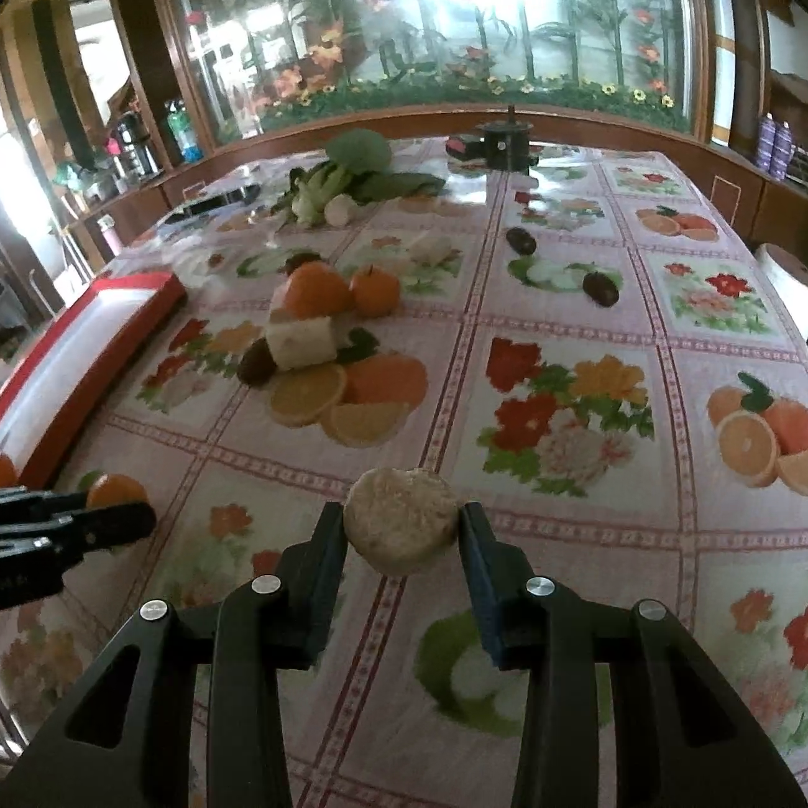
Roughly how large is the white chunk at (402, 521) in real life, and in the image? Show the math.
Real span: about 3.3 cm
Opposite edges: (343, 521), (457, 522)
Span in pixels = sqrt((457 - 343)^2 + (522 - 521)^2) = 114 px
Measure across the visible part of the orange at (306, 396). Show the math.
Real span: about 4.5 cm
Opposite edges: (269, 405), (345, 387)
Span in pixels = sqrt((345 - 269)^2 + (405 - 387)^2) = 78 px
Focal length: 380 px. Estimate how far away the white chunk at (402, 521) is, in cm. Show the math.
Distance = focal length * real span / span in pixels = 380 * 3.3 / 114 = 11.0 cm
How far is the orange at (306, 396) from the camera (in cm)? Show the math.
Distance = focal length * real span / span in pixels = 380 * 4.5 / 78 = 21.9 cm
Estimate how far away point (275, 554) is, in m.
0.154
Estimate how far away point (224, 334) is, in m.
0.256
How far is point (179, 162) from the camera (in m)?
1.149
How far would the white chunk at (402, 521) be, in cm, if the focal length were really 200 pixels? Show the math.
Distance = focal length * real span / span in pixels = 200 * 3.3 / 114 = 5.8 cm
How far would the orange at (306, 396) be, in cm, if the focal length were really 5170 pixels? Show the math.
Distance = focal length * real span / span in pixels = 5170 * 4.5 / 78 = 298.3 cm
